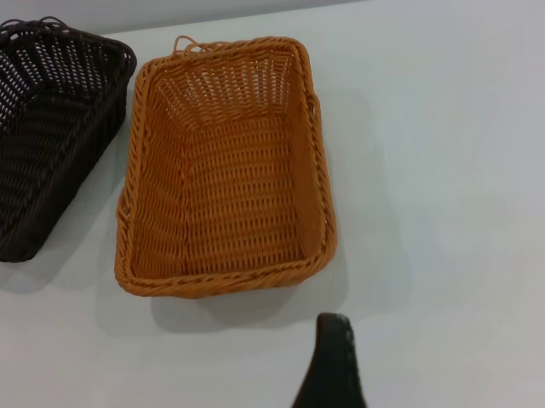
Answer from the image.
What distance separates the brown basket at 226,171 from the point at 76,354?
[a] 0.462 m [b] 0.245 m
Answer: [b] 0.245 m
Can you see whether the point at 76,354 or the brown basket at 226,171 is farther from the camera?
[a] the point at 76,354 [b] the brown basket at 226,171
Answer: [b] the brown basket at 226,171
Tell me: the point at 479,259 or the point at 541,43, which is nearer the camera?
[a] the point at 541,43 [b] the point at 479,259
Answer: [b] the point at 479,259
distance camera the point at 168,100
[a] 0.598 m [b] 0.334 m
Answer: [a] 0.598 m
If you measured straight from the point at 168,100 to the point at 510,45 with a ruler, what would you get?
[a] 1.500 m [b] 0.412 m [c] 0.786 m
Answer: [b] 0.412 m
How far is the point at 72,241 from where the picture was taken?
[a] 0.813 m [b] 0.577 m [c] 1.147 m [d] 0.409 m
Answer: [b] 0.577 m
